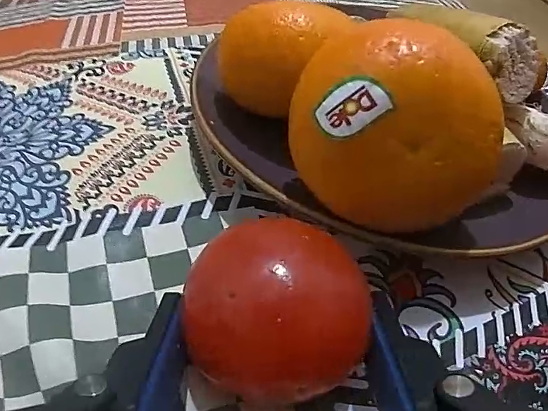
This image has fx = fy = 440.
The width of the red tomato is 44 mm.
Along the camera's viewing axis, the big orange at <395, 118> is 105 mm out.
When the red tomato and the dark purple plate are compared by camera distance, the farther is the dark purple plate.
